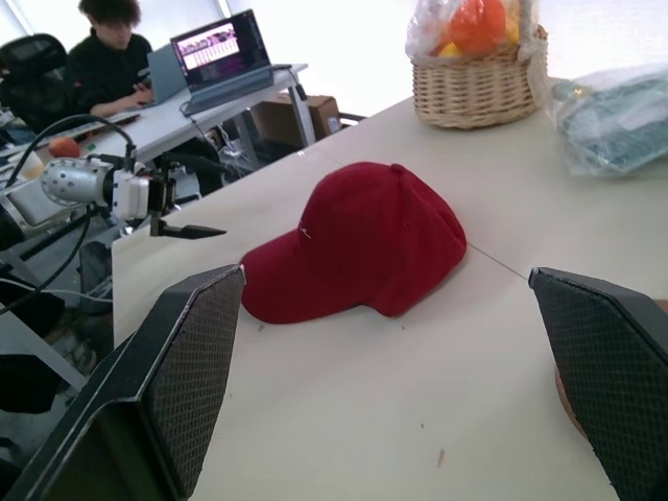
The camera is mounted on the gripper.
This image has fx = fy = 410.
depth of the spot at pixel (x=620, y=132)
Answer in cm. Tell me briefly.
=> I'd say 44.2 cm.
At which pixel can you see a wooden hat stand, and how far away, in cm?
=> This image doesn't seem to have a wooden hat stand in it.
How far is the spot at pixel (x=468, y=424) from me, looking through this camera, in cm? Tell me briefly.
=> I'd estimate 29.7 cm.
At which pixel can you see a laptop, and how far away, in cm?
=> (x=224, y=52), 154.4 cm
